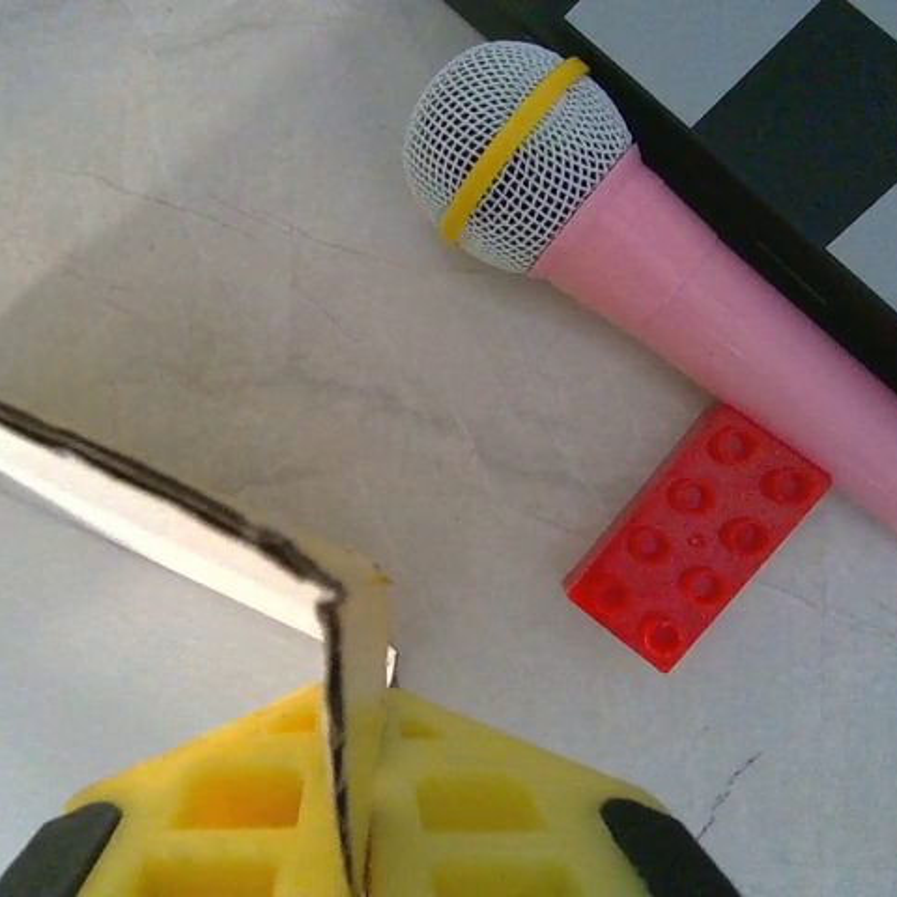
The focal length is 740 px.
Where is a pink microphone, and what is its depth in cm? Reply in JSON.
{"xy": [516, 142], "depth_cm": 16.2}
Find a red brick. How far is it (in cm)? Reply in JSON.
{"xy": [703, 552], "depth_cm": 18.3}
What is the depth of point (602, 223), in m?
0.168
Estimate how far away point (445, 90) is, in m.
0.171
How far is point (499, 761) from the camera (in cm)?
7.1
